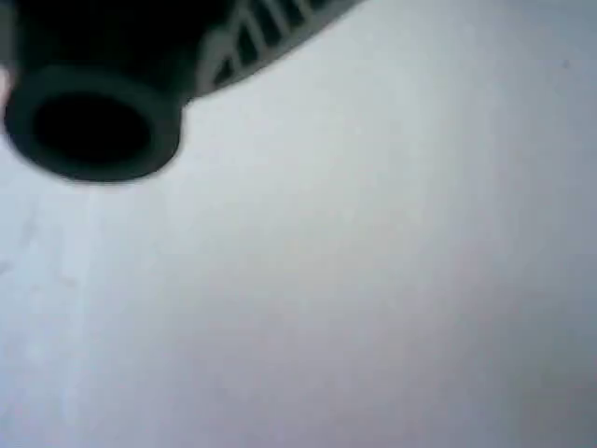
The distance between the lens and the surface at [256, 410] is 22.5 cm.
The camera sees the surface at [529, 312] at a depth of 21.9 cm.
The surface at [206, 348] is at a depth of 21.9 cm.
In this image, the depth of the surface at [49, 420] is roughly 22.4 cm.
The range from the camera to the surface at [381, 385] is 22.4 cm.
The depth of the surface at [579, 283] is 21.8 cm.
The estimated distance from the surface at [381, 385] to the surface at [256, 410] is 6.8 cm.
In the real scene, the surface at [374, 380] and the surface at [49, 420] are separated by 17.5 cm, point to point.
